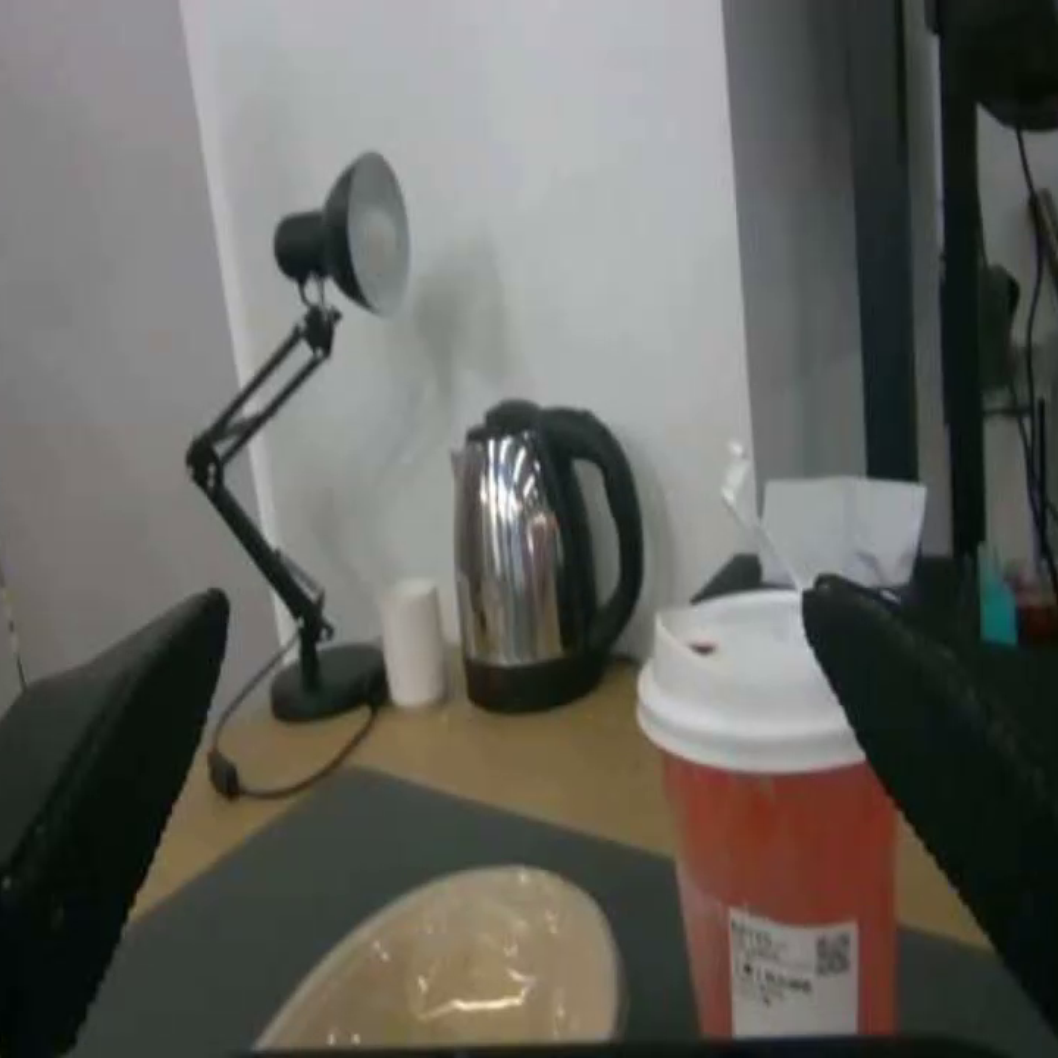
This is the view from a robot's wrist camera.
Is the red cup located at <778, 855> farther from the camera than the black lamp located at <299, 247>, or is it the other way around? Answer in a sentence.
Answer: The farther one is the black lamp.
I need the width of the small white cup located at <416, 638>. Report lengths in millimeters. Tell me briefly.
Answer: Around 71 millimeters, I'd say.
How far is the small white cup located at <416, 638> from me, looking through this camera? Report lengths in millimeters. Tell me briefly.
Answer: About 772 millimeters from the camera.
